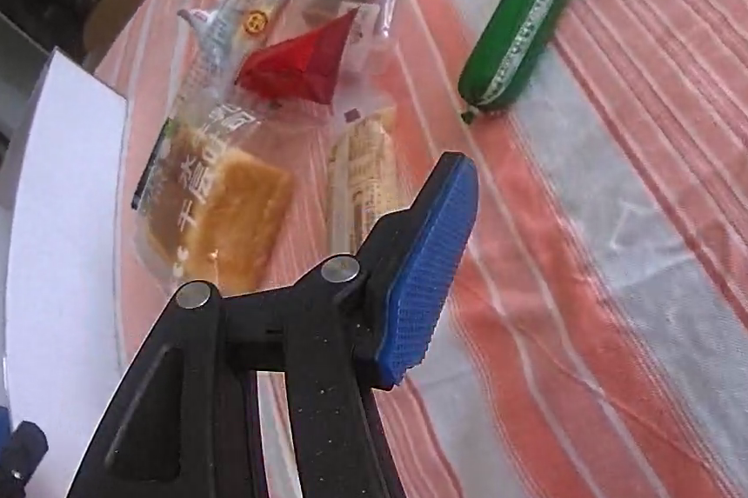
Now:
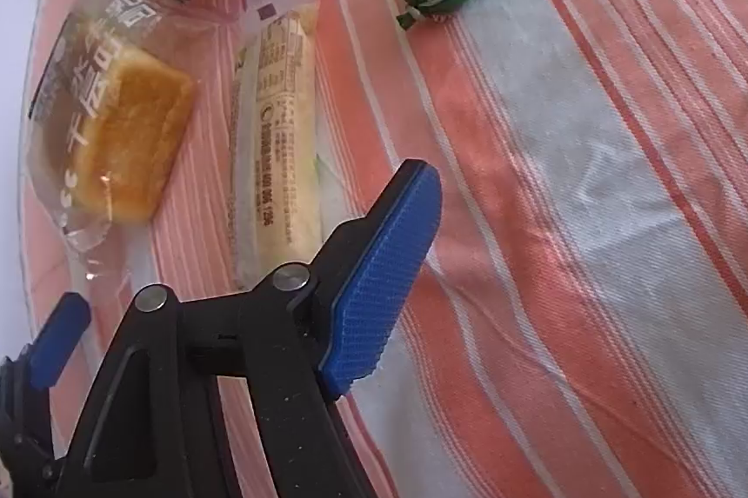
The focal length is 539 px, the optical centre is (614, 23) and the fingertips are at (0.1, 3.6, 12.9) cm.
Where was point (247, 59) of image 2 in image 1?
[338, 154]
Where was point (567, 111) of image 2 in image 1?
[600, 179]
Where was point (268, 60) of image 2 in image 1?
[356, 154]
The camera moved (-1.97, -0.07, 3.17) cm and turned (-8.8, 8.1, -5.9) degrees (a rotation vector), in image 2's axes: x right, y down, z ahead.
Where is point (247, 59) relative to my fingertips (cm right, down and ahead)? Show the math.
Same point in image 1: (338, 154)
Lens distortion: too large to triangulate
Depth ≈ 15.1 cm
Right of the camera ≈ -12.4 cm
Down from the camera ≈ 1.2 cm
Offset = (right, down, depth) - fingertips = (-12.4, 1.2, 15.1) - (0.1, 3.6, 12.9) = (-12.5, -2.4, 2.2) cm
Between the fingers? no
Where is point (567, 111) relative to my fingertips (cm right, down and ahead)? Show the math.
Same point in image 1: (600, 179)
Lens distortion: small
With the camera's turn undone = (600, 179) rotated by (8.8, -8.1, 5.9) degrees = (513, 88)
Disparity in x = 513 - 567 = -54 px
Pixels from centre = 513 - 614 = -101 px
Depth = (focal length × move right - pixels from centre × move ahead) / disparity = (539 × (-1.97) - (-101) × 3.17) / (-54) = (-1061.83 - (-320.17)) / (-54) = -741.66 / (-54) = 13.7 cm
Right of the camera = (x - centre x) × depth / focal length = (567 - 614) × 13.7 / 539 = -1.2 cm
Down from the camera = (y - centre y) × depth / focal length = (111 - 23) × 13.7 / 539 = 2.2 cm
Offset = (right, down, depth) - fingertips = (-1.2, 2.2, 13.7) - (0.1, 3.6, 12.9) = (-1.3, -1.4, 0.8) cm
Between the fingers? maybe
